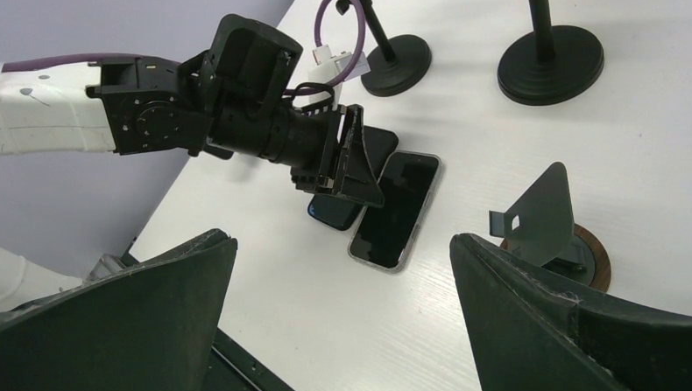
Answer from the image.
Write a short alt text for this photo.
A black robot gripper reaches over two dark phones lying side by side, with several stands nearby.
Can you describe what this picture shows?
A robot arm with a black gripper reaches toward two phones on a white table, with two round black stand bases and a tilted grey plate on a stand nearby, and the dark fingers of another gripper in the foreground.
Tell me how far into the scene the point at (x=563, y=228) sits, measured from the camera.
0.240 m.
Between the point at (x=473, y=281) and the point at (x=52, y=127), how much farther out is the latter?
0.154 m.
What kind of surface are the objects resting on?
They are resting on a white tabletop.
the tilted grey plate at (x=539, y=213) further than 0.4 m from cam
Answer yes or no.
No.
